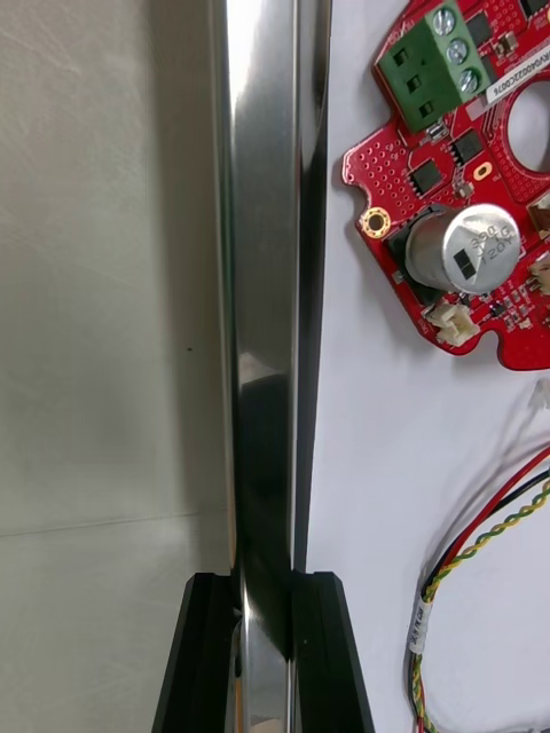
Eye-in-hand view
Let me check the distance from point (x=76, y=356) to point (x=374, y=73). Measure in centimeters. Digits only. 8.6
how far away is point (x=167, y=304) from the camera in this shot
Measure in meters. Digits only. 0.095
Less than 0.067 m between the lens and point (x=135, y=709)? No.
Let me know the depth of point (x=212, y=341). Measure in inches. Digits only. 3.9
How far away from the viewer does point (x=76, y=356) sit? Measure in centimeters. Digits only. 9.3
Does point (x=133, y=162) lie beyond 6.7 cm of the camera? Yes.
